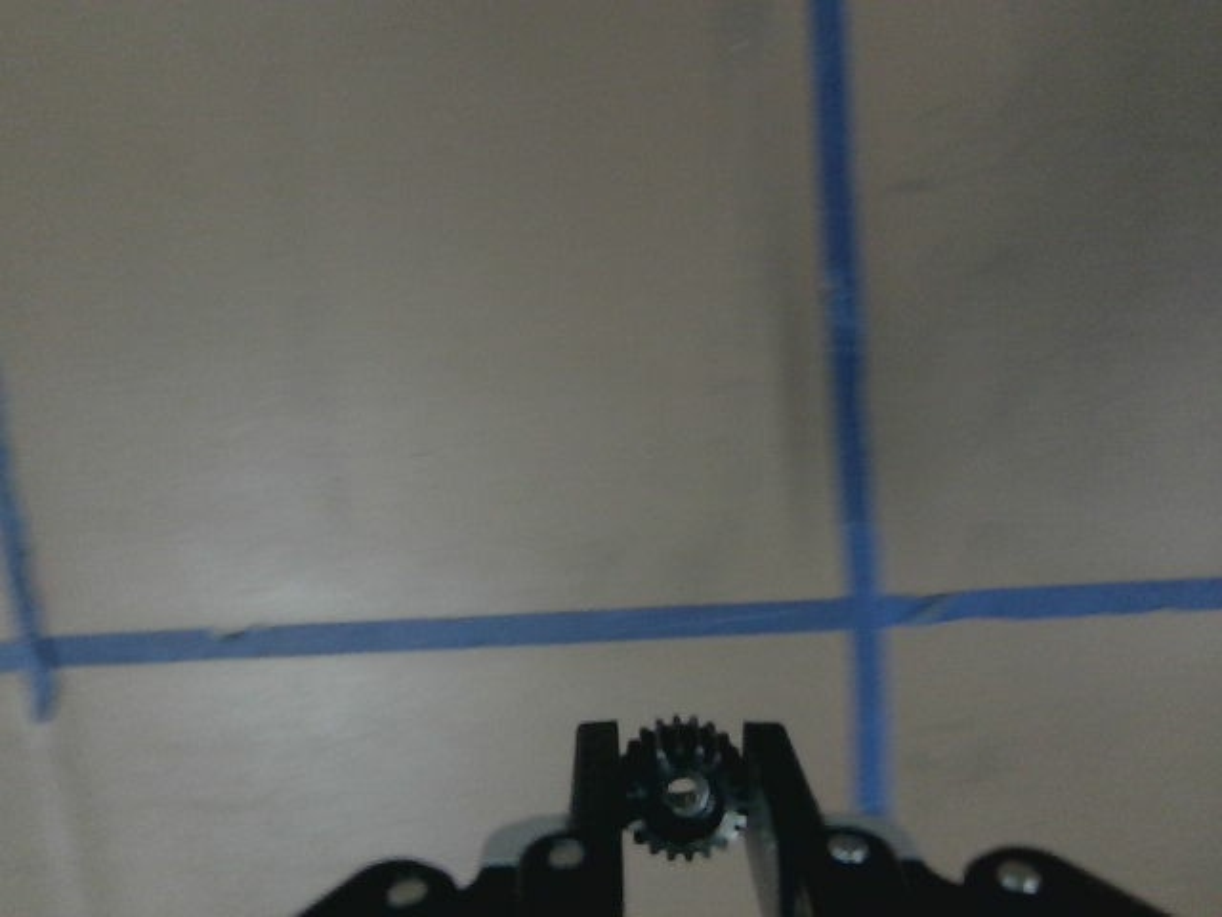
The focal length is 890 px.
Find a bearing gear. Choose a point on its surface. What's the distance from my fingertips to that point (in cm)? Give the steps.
Where the fingertips would meet: at (680, 778), depth ≈ 16.0 cm
Bearing gear: at (684, 772), depth ≈ 14.1 cm
Ahead = object depth − fingertip depth = 14.1 − 16.0 = -1.9 cm
Right of the fingertips ≈ -0.1 cm
Down from the fingertips ≈ -0.8 cm
Straight-line distance = √(ahead² + right² + down²) = √((-1.9)² + (-0.1)² + (-0.8)²) = 2.1 cm
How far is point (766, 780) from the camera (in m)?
0.133
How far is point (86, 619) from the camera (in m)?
0.264
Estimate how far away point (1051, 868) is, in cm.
10.6
